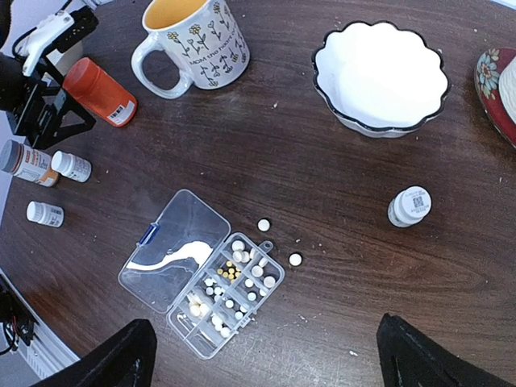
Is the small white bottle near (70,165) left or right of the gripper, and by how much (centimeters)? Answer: left 27.4
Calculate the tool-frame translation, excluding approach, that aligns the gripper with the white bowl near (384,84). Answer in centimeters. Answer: right 12.9, up 8.9
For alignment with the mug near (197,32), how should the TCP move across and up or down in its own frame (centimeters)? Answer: left 6.4, up 13.6
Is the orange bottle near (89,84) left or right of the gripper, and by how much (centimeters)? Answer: left 21.5
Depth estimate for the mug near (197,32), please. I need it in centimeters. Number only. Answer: 23.0
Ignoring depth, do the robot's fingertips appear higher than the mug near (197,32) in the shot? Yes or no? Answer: no
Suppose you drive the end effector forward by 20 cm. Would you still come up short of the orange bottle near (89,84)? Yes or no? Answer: yes
